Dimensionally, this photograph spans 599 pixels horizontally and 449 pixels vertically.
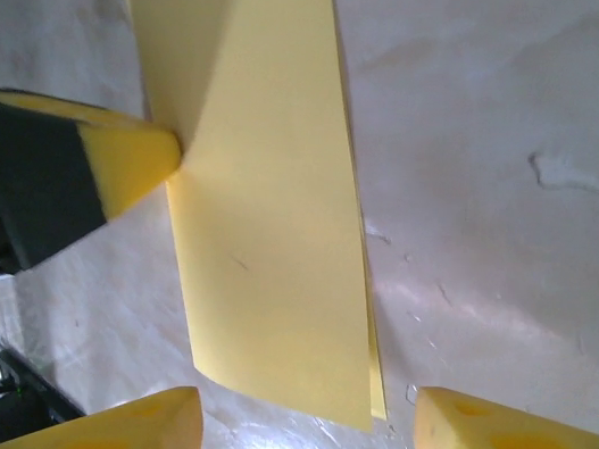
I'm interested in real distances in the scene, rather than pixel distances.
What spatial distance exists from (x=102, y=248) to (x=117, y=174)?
11.4 centimetres

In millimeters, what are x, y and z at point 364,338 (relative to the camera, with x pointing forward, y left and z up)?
(143, -21, -37)

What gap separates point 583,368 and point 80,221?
15.7 centimetres

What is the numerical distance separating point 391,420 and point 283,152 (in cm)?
9.5

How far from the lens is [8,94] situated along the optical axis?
0.528ft

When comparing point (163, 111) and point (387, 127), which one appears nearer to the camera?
point (387, 127)

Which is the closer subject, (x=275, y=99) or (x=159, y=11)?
(x=275, y=99)

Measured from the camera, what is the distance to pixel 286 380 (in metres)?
0.174

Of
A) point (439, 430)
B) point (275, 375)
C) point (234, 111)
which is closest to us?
point (439, 430)

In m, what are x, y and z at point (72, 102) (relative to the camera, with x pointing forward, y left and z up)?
(0.180, 0.090, 0.048)

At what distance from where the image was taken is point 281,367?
17.4 cm

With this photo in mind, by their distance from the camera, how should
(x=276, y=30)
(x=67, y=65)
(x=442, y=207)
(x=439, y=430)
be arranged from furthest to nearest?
(x=67, y=65) → (x=276, y=30) → (x=442, y=207) → (x=439, y=430)

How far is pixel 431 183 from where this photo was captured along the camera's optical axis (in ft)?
0.380

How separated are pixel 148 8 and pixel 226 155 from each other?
67 mm

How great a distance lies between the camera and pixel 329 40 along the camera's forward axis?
4.95 inches

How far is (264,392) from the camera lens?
0.611 ft

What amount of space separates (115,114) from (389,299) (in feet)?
0.428

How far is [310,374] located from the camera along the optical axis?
16.4 centimetres

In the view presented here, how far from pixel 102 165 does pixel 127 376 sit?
0.177 m

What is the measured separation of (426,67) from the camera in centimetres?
10.9

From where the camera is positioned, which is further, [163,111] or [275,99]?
[163,111]

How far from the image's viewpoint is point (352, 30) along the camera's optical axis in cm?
12.0

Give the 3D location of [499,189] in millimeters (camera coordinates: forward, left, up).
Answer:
(105, -47, 8)
